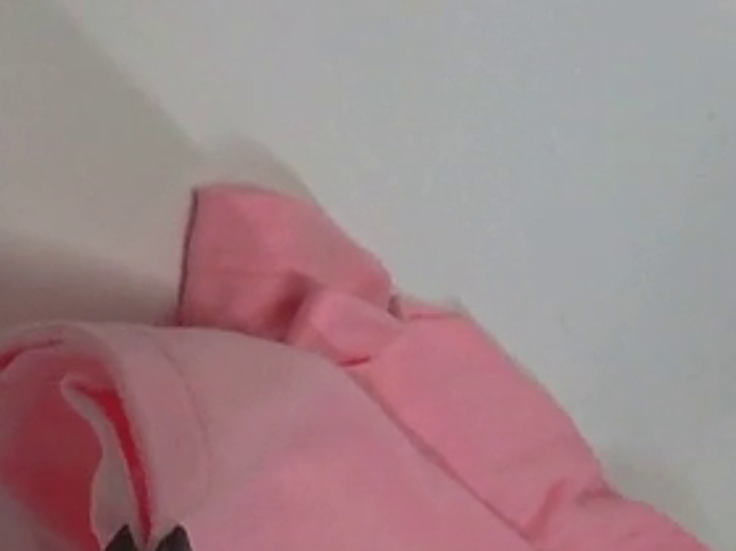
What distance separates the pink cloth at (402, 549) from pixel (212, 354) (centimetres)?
11.2
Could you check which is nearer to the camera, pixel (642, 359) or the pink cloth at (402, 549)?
pink cloth at (402, 549)
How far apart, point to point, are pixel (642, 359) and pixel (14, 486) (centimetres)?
31.8
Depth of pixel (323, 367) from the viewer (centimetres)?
31.2
